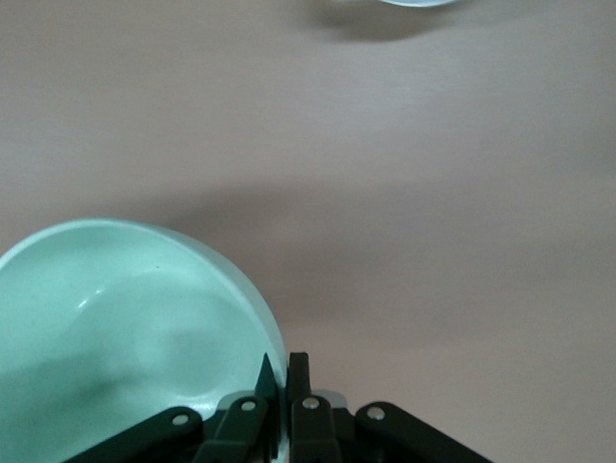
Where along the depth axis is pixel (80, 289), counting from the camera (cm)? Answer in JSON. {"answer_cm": 17}
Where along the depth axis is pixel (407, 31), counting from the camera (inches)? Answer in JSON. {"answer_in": 11}
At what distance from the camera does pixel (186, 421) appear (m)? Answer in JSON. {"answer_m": 0.11}
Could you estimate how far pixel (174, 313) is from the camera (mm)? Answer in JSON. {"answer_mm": 182}
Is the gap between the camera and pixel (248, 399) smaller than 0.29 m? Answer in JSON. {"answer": true}
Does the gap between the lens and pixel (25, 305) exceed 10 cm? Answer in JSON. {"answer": true}
